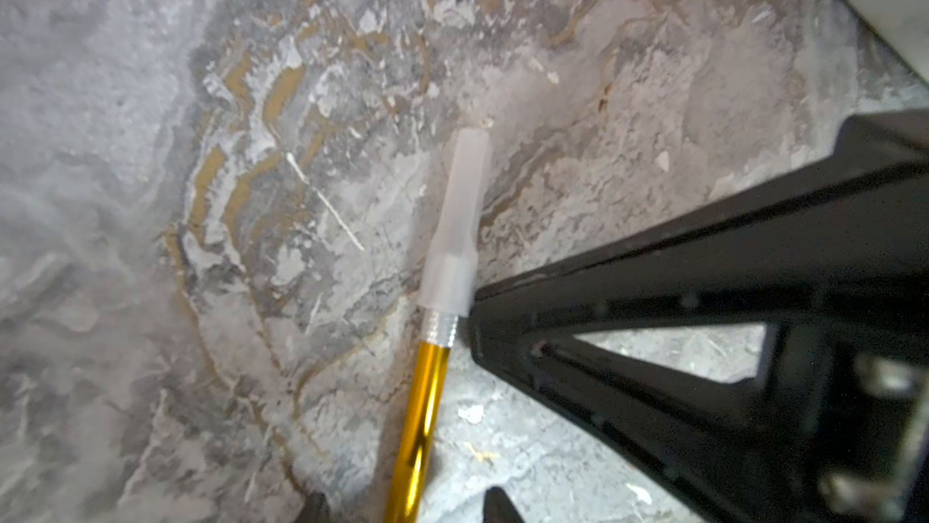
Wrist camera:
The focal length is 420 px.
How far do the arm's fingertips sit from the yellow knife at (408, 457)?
About 0.010 meters.
